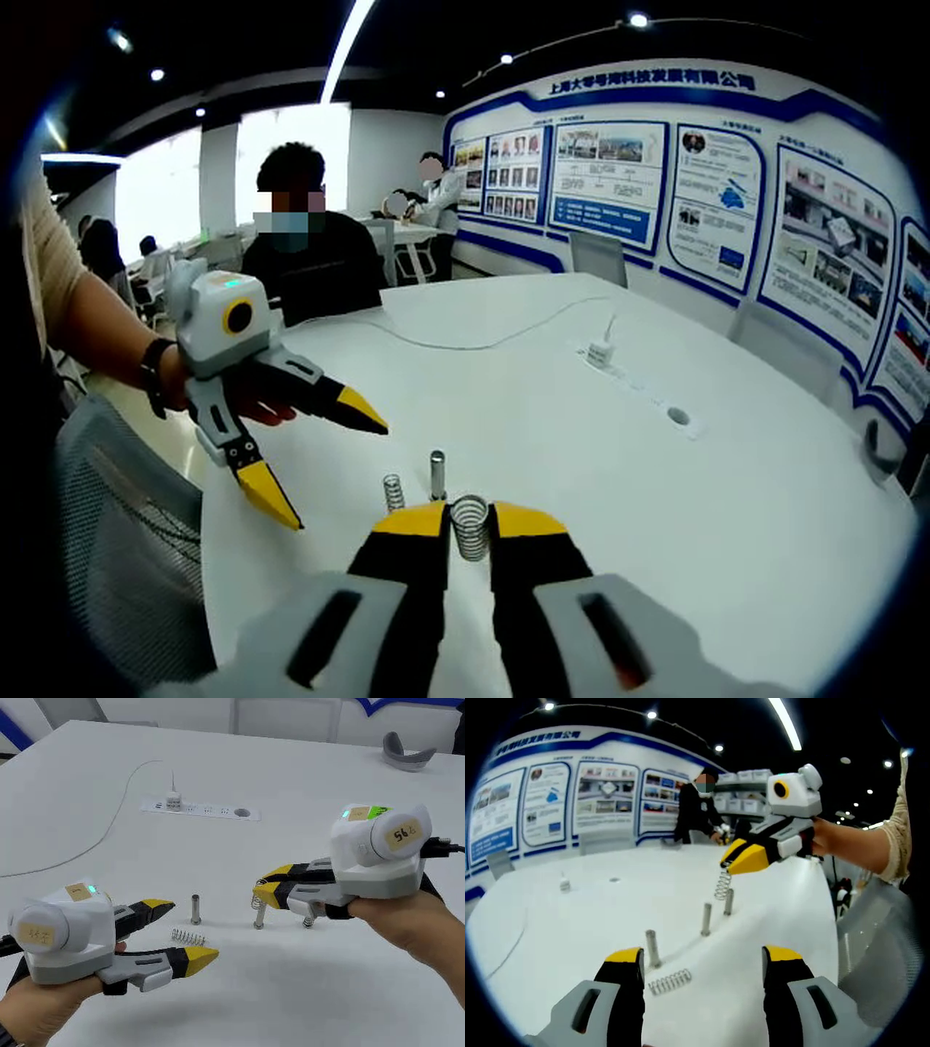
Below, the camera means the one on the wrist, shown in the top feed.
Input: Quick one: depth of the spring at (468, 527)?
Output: Looks like 110 millimeters.
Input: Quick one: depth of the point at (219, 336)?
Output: Looks like 158 millimeters.
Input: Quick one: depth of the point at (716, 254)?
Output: Looks like 1438 millimeters.
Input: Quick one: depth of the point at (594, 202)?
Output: Looks like 2234 millimeters.
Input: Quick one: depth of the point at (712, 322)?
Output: Looks like 1608 millimeters.
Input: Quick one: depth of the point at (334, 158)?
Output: Looks like 3381 millimeters.
